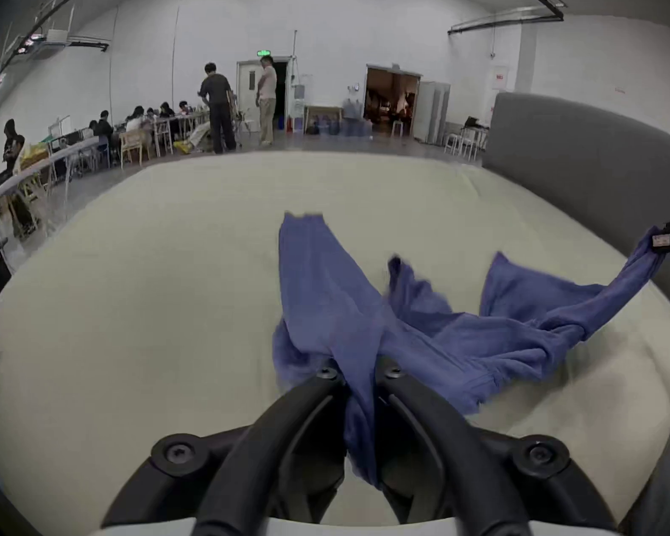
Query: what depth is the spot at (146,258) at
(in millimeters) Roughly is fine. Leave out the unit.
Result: 374
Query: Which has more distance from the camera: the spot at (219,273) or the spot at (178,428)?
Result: spot at (219,273)
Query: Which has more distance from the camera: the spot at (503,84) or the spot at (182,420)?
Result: spot at (503,84)
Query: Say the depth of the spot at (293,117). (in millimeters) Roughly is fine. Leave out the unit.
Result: 5513
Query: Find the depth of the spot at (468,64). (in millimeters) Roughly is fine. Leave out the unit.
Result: 4817
